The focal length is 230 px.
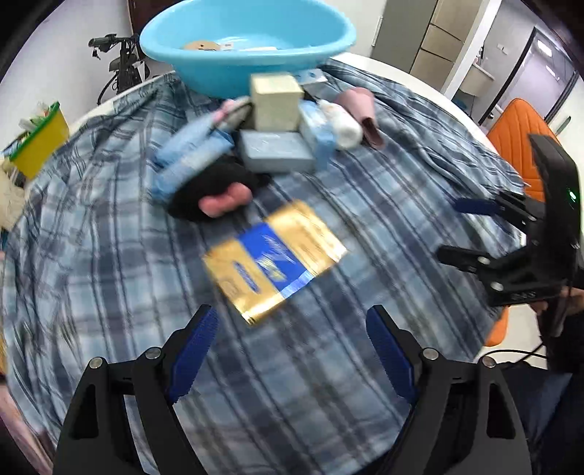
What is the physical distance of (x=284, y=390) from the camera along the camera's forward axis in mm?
137

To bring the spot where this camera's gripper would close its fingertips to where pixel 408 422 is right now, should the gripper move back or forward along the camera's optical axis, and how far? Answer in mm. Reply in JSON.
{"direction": "back", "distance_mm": 90}

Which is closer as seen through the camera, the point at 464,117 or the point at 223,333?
the point at 223,333

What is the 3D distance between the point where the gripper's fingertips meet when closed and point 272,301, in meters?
0.015

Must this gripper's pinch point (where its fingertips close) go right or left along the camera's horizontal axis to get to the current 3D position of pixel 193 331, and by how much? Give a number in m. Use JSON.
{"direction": "left", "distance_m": 0.042}

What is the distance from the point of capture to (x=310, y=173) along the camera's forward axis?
215mm

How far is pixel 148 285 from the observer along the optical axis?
0.503 feet

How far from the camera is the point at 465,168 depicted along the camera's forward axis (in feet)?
0.851

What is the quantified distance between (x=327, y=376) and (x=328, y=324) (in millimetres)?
40

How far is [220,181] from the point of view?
0.138m

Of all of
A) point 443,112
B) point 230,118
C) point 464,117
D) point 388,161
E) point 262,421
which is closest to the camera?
point 262,421

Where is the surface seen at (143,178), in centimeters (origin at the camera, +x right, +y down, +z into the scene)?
(-14.2, -6.5, 17.4)

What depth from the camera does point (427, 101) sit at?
31.4cm

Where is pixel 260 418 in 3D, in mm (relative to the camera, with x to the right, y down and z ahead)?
(-23, 124, 126)

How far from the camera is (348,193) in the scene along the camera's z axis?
0.212 metres

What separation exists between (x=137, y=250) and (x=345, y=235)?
0.184 m

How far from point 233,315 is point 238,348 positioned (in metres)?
0.025

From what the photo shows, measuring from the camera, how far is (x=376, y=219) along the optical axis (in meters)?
0.203

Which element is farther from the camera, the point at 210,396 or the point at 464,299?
the point at 464,299

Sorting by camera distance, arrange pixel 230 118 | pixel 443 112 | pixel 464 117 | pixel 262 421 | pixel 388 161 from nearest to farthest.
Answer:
pixel 262 421
pixel 230 118
pixel 388 161
pixel 443 112
pixel 464 117

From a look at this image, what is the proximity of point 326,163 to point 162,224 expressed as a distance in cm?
16.6

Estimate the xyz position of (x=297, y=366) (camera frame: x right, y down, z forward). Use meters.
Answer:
(0.004, 0.086, 0.145)

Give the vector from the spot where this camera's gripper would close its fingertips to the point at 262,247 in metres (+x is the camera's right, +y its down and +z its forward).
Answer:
(-0.019, -0.034, 0.022)

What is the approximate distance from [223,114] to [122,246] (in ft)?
0.502

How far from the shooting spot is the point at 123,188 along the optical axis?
0.567 feet

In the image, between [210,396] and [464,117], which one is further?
[464,117]

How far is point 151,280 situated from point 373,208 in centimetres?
21.0
